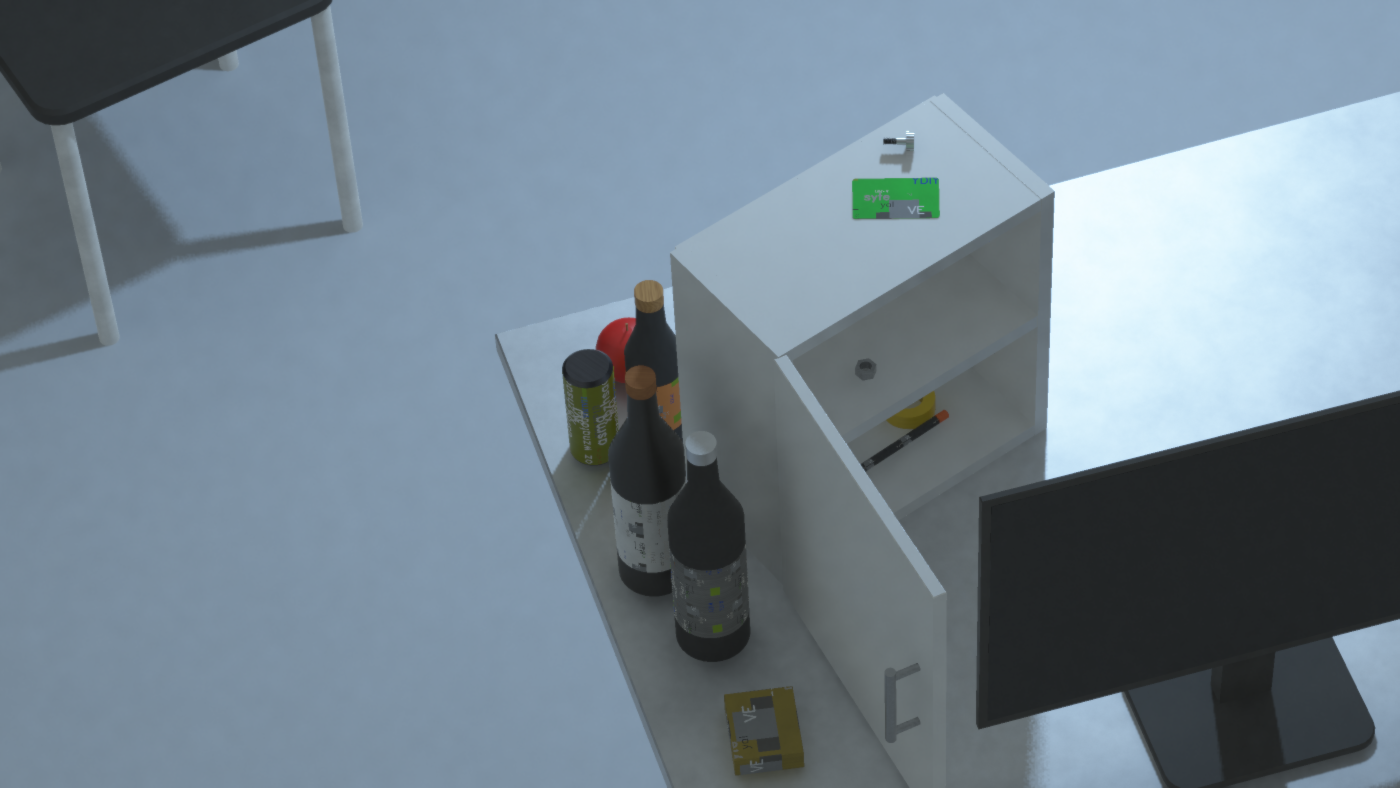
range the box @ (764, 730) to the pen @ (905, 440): 0.40 meters.
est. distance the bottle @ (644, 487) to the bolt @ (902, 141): 0.43 meters.
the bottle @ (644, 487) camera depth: 4.19 meters.
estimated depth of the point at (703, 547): 4.12 meters.
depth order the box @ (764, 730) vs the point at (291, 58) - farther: The point at (291, 58).
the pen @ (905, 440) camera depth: 4.41 meters.
